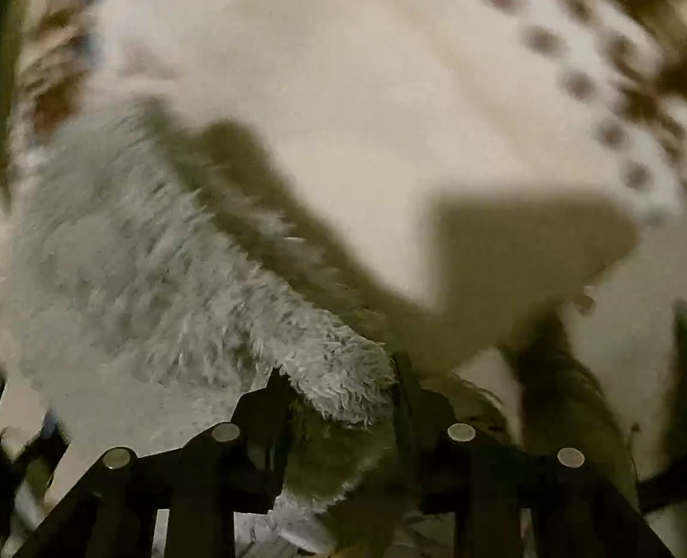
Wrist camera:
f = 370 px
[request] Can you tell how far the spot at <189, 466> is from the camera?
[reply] 0.065 metres.
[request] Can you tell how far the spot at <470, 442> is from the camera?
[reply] 0.075 metres.
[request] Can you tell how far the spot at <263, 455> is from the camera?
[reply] 0.074 metres.
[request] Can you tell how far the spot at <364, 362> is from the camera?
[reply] 0.102 metres.
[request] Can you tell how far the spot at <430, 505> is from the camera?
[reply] 0.065 metres.
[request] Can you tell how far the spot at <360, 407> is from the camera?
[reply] 0.101 metres.
